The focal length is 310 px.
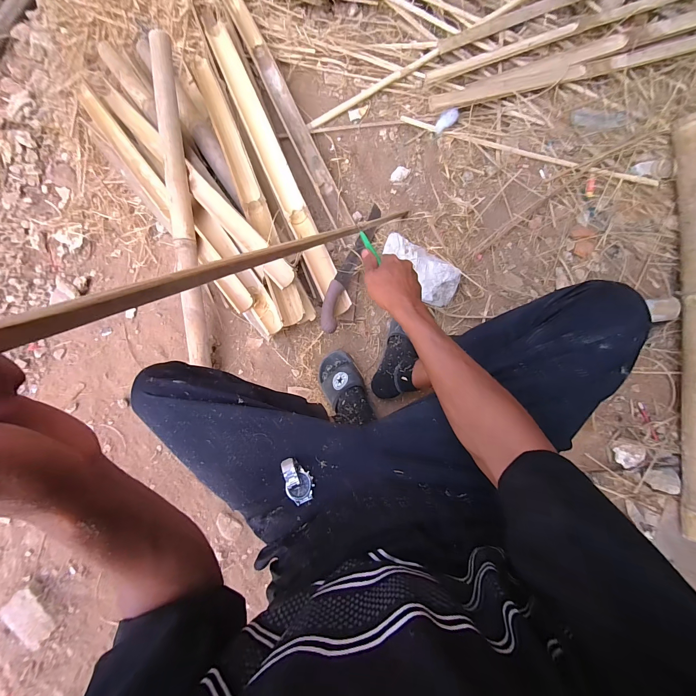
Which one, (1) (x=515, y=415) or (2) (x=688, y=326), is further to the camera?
(2) (x=688, y=326)

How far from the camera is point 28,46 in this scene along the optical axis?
1.080 m

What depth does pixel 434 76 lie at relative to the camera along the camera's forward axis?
2.907ft

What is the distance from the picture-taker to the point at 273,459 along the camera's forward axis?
1.482 feet

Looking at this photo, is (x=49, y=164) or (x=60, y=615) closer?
(x=60, y=615)

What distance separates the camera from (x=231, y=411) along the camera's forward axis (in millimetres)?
471

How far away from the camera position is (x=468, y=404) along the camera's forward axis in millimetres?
333

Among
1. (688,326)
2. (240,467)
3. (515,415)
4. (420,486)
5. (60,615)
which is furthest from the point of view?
(60,615)

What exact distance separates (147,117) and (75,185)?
1.103 ft

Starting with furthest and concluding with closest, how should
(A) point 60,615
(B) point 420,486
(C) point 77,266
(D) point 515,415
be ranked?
(C) point 77,266
(A) point 60,615
(B) point 420,486
(D) point 515,415

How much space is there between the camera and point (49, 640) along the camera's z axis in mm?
785

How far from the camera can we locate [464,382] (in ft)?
1.113

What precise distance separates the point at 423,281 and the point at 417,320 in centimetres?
36.2

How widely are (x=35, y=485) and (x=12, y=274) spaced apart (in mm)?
1288

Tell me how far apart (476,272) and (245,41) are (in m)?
0.995

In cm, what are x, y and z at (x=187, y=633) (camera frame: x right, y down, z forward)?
(-13.3, 23.7, 25.5)

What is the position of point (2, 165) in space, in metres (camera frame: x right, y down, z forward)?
(-1.161, -0.615, 1.033)

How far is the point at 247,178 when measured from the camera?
0.818 metres

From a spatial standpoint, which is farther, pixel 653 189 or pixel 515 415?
pixel 653 189

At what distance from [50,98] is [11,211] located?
15.83 inches

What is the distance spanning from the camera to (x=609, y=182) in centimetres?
79.4

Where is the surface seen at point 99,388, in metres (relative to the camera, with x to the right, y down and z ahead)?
(-0.720, 0.117, 0.890)

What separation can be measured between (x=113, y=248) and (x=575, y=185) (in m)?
1.357
